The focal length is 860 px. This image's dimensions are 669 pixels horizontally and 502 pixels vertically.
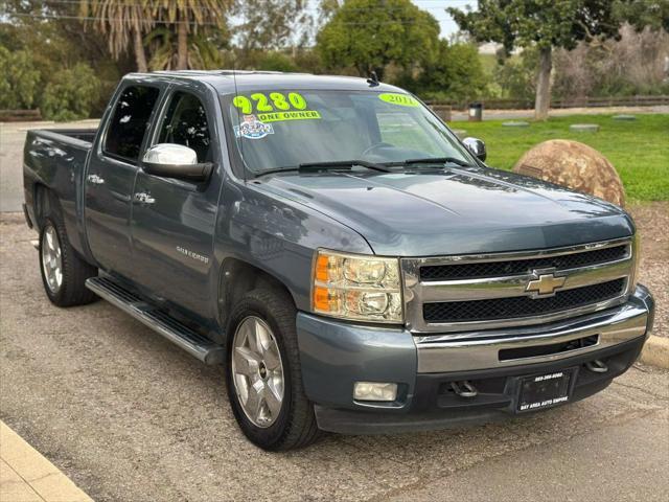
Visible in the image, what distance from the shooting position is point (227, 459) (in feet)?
14.3

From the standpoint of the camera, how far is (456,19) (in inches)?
1369

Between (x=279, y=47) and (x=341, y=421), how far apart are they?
69.7 meters

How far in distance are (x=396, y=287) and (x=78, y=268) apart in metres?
3.93

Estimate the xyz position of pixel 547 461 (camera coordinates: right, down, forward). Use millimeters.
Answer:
(1086, 1075, 4387)

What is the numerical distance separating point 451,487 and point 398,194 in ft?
4.82

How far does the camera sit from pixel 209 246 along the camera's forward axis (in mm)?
4738

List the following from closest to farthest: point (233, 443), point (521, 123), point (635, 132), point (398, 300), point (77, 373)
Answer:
point (398, 300), point (233, 443), point (77, 373), point (635, 132), point (521, 123)

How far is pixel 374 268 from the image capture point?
150 inches

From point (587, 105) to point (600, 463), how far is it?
55.0 metres

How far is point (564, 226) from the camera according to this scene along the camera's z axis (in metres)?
4.11

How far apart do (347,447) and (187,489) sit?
0.92 meters

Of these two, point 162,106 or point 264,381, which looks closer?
point 264,381

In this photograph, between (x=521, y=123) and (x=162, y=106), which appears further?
(x=521, y=123)

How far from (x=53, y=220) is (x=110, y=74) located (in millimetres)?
54460

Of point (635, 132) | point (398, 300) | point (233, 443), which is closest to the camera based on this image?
point (398, 300)

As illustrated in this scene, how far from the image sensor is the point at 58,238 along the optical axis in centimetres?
709

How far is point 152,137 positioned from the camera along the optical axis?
5730 millimetres

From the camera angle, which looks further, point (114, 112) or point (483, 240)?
point (114, 112)

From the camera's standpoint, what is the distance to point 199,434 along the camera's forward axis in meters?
4.68

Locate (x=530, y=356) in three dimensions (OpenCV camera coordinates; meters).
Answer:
(0.91, 0.49, 3.99)

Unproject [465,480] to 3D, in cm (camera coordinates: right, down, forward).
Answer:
(63, 111, 414)

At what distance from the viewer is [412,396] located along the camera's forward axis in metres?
3.82
